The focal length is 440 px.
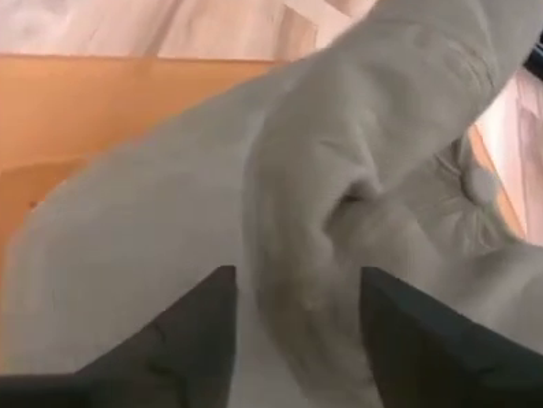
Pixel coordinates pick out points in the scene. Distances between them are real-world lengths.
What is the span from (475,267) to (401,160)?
0.116 ft

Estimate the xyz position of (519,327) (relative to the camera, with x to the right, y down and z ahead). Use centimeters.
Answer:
(6.4, 3.2, 11.5)

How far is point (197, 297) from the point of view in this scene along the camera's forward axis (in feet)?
0.276

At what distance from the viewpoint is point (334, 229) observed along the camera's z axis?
11.4 centimetres

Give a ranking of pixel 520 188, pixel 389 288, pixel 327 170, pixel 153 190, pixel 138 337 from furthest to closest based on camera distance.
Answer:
pixel 520 188, pixel 153 190, pixel 327 170, pixel 389 288, pixel 138 337

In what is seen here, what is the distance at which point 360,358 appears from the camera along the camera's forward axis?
10.8 centimetres

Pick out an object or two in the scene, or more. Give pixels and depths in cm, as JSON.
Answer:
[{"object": "orange tray", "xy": [6, 112], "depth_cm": 13.8}]

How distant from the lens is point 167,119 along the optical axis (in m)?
0.165

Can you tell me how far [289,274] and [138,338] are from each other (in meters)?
0.049

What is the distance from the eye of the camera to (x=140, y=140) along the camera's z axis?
0.157 m

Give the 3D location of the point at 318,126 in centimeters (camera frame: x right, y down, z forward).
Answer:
(1.3, -2.1, 12.5)

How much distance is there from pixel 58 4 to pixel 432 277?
222mm

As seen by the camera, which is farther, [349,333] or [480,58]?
[480,58]

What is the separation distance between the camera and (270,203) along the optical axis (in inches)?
4.70

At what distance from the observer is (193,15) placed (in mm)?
267

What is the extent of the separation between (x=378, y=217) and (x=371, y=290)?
0.092 ft

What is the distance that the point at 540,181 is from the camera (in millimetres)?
412

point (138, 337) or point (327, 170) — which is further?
point (327, 170)
